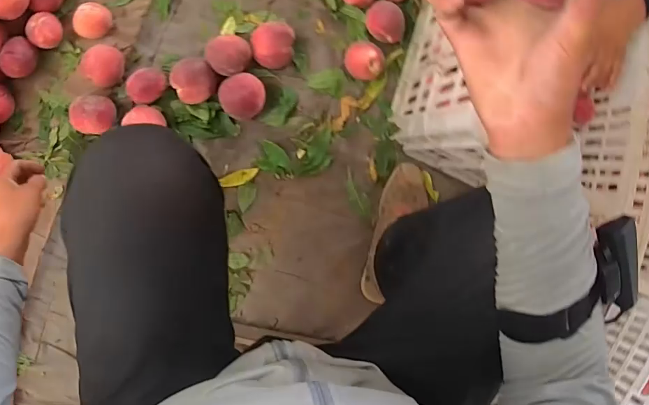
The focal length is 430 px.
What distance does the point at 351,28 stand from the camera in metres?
0.724

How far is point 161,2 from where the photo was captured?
636mm

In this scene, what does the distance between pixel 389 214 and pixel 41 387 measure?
733mm

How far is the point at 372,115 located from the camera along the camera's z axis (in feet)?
2.452

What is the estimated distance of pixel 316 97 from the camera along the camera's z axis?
719mm

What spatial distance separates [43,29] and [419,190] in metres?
0.708

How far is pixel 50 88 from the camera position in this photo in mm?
612

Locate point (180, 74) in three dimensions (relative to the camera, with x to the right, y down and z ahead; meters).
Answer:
(-0.219, -0.201, 0.620)

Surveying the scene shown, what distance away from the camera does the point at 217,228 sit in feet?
1.200

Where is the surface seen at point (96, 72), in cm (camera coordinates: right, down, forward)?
(-35.5, -20.8, 58.8)

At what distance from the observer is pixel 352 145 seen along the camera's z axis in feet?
2.438

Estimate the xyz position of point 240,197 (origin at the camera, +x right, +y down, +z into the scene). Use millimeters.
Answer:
(-139, -8, 702)

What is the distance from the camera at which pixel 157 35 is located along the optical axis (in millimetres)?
650

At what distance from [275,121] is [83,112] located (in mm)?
314

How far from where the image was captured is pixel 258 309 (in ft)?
2.404

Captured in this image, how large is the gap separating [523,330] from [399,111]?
20.30 inches

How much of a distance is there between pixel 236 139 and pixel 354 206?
236 millimetres
